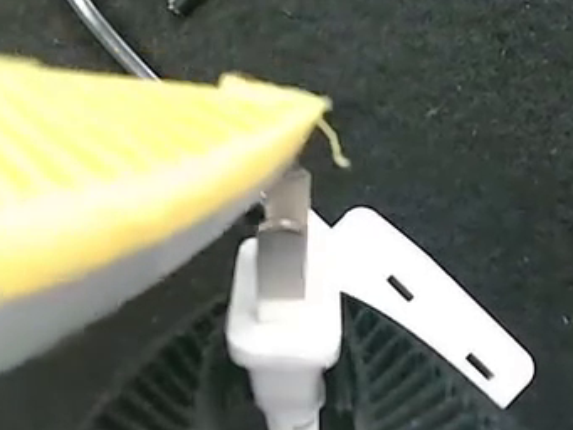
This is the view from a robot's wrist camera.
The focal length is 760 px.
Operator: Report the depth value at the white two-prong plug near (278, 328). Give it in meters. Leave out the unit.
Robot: 0.104
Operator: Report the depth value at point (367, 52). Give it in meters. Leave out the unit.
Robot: 0.176
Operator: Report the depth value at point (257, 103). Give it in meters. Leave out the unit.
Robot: 0.086
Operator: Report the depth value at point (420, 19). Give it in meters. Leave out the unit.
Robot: 0.177
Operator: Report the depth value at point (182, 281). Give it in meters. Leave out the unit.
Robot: 0.169
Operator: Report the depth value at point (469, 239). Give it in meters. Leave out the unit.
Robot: 0.170
